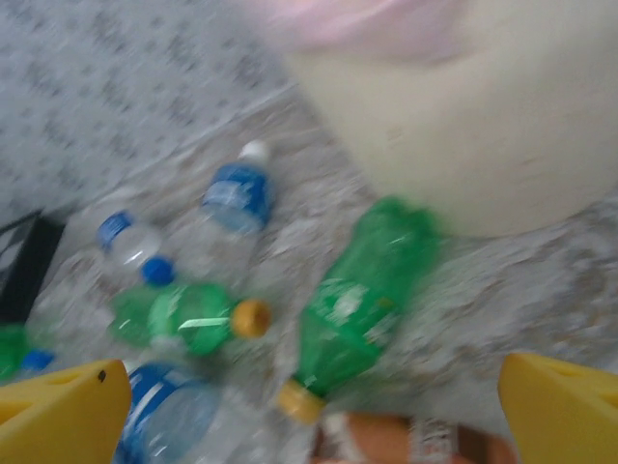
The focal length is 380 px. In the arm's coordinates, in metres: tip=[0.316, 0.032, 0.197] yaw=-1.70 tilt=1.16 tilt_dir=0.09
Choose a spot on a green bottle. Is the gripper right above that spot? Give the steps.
Green bottle: pixel (352, 313)
Going straight down, the gripper lands at: (434, 445)
Error right in the image: about -0.033 m
Error up in the image: about 0.074 m
Image right, in the arm's axes = (cos(yaw), sin(yaw)) = (cos(-1.70), sin(-1.70)) = (-0.129, -0.992)
Image up, in the arm's axes = (-sin(yaw), cos(yaw)) = (0.992, -0.129)
Move = error right * image right + error up * image up = -0.033 * (-0.129, -0.992) + 0.074 * (0.992, -0.129) = (0.078, 0.023) m
New position = tip + move = (0.316, 0.032) + (0.078, 0.023) = (0.394, 0.055) m
Length of the move = sqrt(0.078^2 + 0.023^2) = 0.081 m
Lined up (within 0.02 m)? 0.081 >= 0.02, so no
